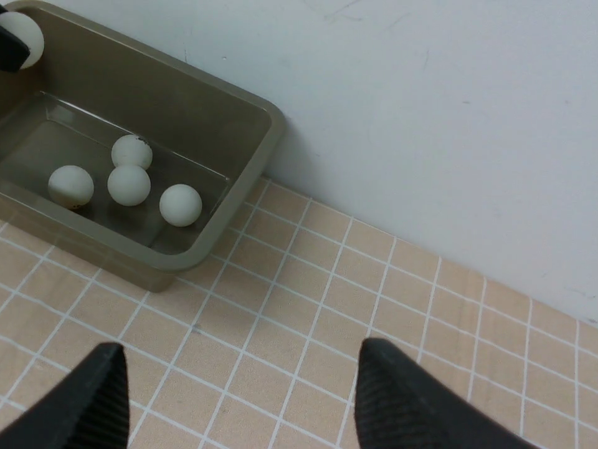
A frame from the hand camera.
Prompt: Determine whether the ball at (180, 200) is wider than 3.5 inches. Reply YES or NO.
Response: NO.

